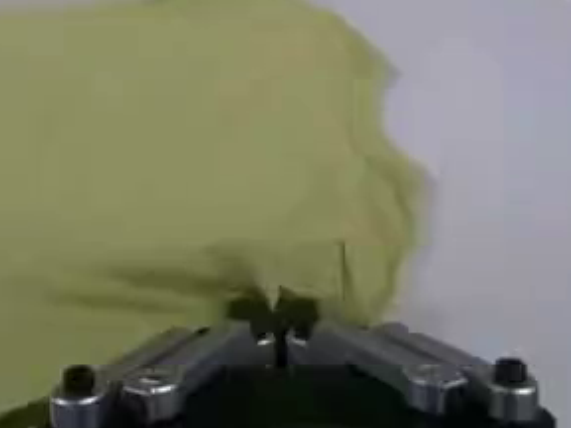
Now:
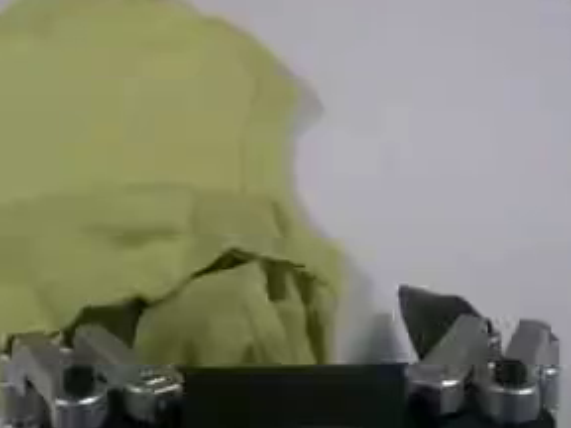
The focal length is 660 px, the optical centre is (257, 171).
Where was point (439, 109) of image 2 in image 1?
[479, 98]
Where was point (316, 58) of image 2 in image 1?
[380, 54]
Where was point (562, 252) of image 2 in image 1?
[567, 203]
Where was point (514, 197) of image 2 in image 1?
[534, 164]
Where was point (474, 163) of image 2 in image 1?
[505, 139]
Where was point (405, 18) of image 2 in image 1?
[451, 22]
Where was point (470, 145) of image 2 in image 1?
[503, 126]
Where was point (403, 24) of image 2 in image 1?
[450, 27]
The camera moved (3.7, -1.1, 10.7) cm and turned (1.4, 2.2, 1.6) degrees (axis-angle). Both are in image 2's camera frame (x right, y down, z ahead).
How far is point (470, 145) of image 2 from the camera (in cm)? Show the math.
In image 1: (503, 126)
Lens distortion: small
With the camera's turn undone = (503, 126) rotated by (-1.4, -2.2, -1.6) degrees = (473, 136)
Shift in y = 136 - 145 = -9 px, too small to triangulate
Depth by eye ≈ 32.5 cm
